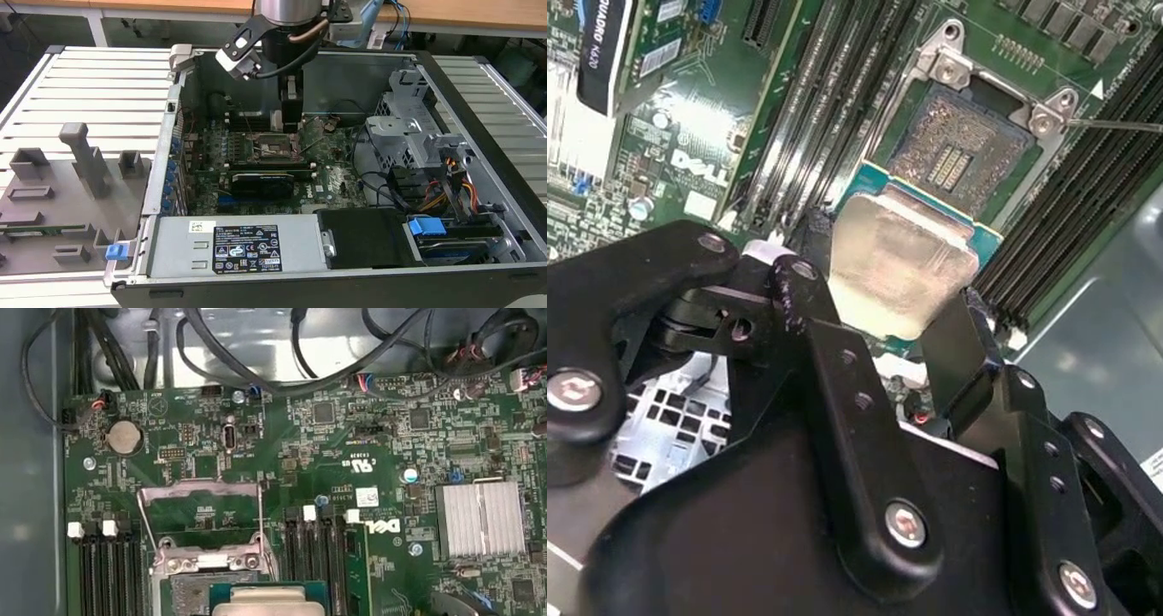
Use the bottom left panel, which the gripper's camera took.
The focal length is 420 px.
The span of the finned heatsink @ [481, 516] from edge to edge is 45 mm.
